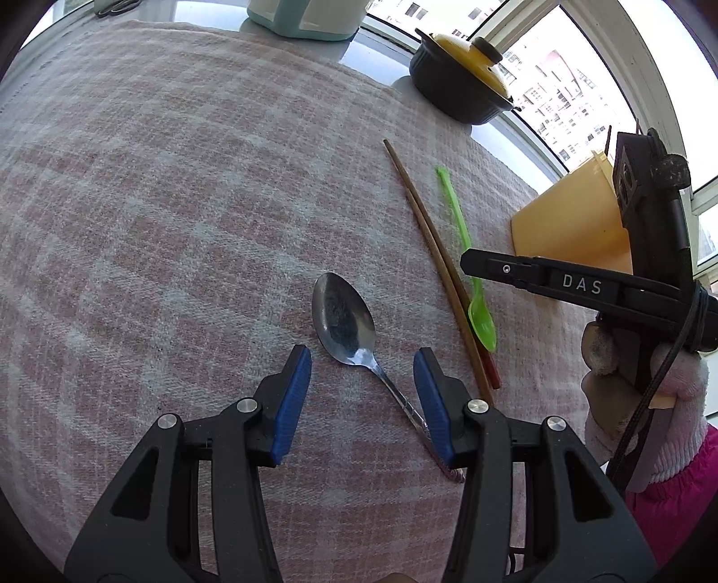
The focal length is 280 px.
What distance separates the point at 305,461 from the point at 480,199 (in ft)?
0.91

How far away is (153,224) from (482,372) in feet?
0.75

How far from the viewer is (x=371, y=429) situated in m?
0.13

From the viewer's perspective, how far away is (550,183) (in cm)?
47.3

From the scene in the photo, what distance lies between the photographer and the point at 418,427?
0.15 metres

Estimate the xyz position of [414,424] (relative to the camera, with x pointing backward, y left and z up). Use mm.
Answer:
(-146, -32, -83)

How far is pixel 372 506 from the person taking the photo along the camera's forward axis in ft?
0.38

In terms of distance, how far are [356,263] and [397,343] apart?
0.05 metres

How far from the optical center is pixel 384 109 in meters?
0.24

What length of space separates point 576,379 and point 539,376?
0.380 feet

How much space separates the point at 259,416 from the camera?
0.07 meters

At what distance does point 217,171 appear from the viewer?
0.462ft

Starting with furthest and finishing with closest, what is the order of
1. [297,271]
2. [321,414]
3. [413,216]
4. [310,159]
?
[413,216]
[310,159]
[297,271]
[321,414]

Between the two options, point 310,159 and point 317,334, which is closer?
point 317,334

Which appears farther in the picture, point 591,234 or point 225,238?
point 591,234

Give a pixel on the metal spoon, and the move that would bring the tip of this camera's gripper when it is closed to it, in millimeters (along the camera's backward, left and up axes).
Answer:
(343, 323), offset (-9, 8, 14)

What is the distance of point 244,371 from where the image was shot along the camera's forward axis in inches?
4.57

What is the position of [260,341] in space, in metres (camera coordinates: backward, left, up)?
(-0.124, 0.048, -0.028)
